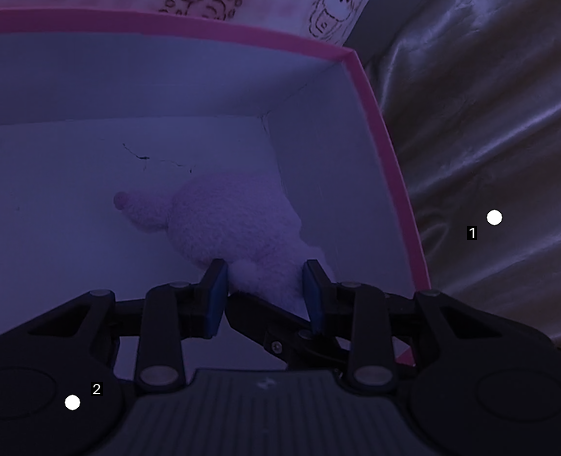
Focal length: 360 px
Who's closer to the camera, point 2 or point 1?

point 2

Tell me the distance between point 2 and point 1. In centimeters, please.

63.1 centimeters

